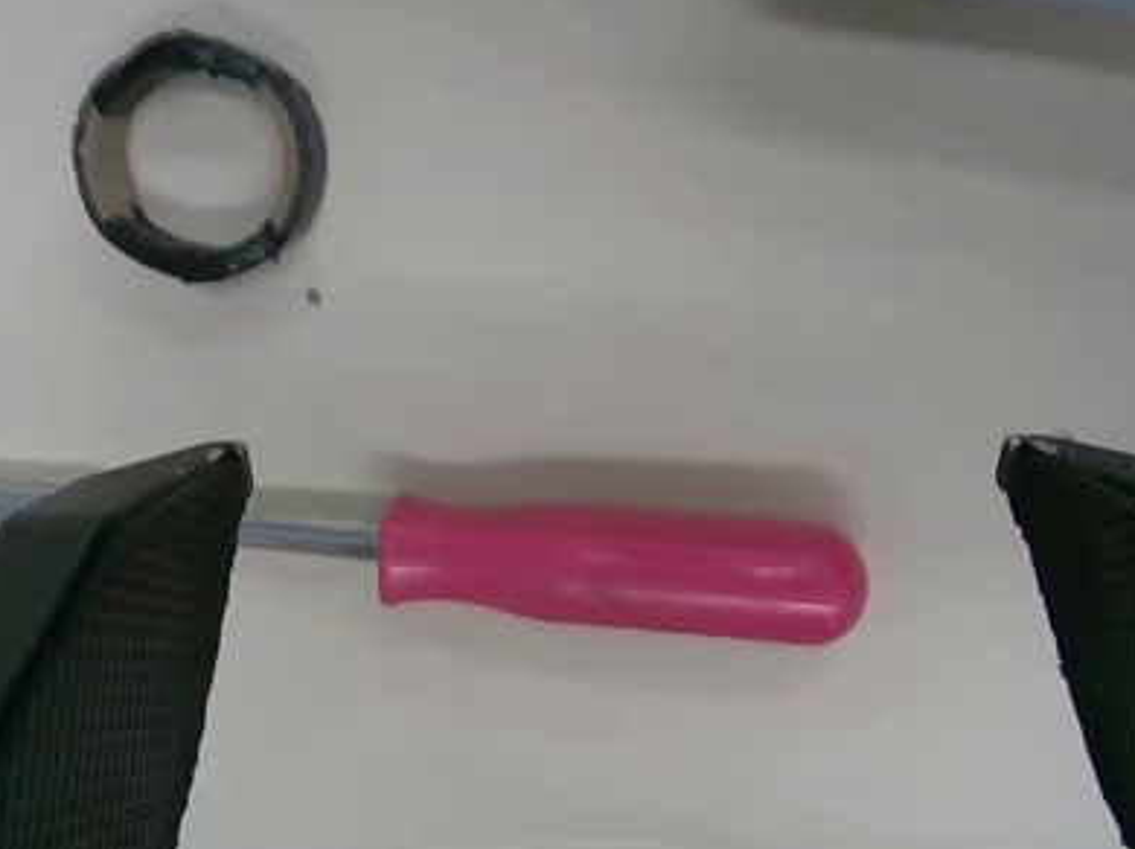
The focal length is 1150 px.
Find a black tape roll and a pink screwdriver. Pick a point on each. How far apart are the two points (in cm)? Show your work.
Black tape roll: at (178, 53), depth ≈ 22.1 cm
Pink screwdriver: at (598, 568), depth ≈ 21.9 cm
Difference across the image ≈ 12.8 cm
Depth difference = 22.1 - 21.9 = 0.2 cm
Distance = √(difference across the image² + depth difference²) = √(12.8² + 0.2²) = 12.8 cm
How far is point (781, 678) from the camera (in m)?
0.230
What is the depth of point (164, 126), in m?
0.227
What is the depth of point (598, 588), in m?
0.220
